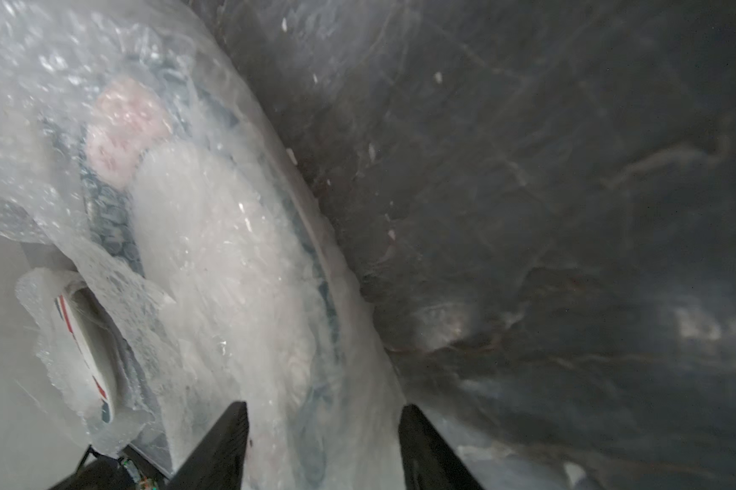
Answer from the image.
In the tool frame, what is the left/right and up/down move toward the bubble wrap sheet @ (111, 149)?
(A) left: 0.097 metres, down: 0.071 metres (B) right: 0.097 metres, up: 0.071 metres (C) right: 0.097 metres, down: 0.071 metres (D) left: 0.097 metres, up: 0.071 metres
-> D
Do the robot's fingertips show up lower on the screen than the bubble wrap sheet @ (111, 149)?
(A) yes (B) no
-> A
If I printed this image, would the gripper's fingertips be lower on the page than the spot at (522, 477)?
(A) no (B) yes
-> A
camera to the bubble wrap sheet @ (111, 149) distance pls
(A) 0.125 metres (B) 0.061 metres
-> A
